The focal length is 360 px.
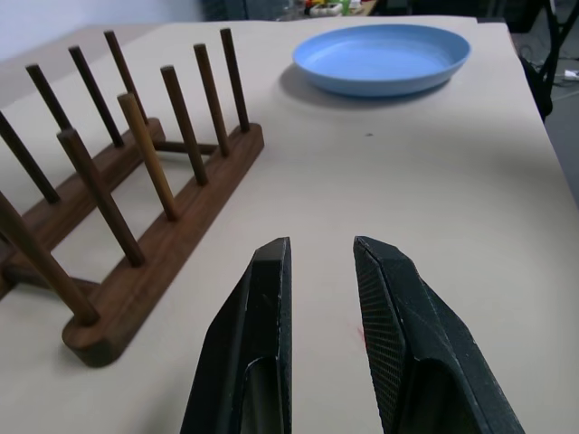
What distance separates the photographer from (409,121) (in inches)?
12.67

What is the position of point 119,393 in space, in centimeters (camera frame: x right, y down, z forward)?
(-7.5, 7.9, 15.9)

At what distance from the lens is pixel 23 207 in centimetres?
27.8

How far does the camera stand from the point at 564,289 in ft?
0.58

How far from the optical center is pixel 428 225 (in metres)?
0.22

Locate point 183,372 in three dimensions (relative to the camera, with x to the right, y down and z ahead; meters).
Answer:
(-0.048, 0.071, 0.164)

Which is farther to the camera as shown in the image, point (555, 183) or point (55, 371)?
point (555, 183)

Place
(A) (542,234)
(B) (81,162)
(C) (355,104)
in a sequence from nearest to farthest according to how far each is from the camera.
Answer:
(B) (81,162) → (A) (542,234) → (C) (355,104)

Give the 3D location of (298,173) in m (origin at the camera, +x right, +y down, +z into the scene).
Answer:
(0.008, -0.034, 0.278)

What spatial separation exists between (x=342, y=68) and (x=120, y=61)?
0.809ft

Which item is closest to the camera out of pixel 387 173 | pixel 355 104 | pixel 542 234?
pixel 542 234

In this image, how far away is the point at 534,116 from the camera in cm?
31.1

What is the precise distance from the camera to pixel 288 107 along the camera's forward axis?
0.37 metres

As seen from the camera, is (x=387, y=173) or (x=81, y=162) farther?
(x=387, y=173)

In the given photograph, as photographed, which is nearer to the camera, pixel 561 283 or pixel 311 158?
pixel 561 283

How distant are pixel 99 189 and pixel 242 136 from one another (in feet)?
0.48

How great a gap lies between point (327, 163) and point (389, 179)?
51mm

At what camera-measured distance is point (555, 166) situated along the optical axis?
0.26 m

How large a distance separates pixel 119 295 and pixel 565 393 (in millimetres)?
200

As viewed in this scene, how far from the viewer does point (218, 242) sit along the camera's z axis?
229 millimetres

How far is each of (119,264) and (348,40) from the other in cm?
41.3

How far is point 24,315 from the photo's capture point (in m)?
0.20

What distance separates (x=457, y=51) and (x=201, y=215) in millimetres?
356
